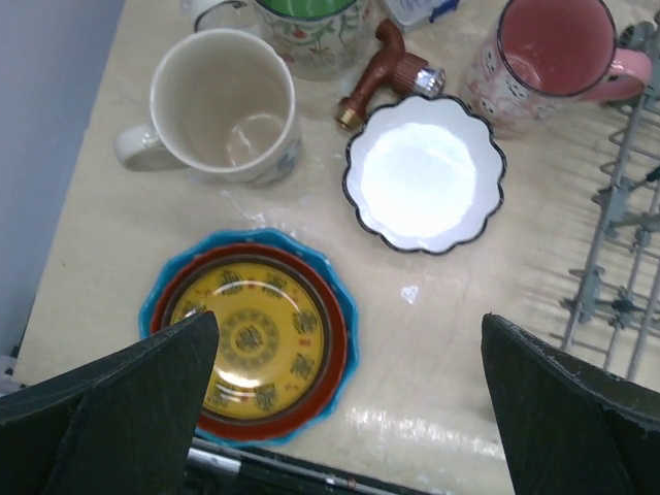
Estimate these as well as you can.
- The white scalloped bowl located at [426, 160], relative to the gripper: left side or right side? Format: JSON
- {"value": "right"}
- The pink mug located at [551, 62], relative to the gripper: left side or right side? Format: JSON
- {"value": "right"}
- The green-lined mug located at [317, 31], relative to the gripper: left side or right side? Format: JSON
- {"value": "left"}
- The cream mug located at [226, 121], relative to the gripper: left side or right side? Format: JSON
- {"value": "left"}
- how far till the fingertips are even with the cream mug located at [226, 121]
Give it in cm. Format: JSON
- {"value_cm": 26.6}
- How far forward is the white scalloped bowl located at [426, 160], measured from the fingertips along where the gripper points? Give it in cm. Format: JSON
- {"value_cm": 25.9}
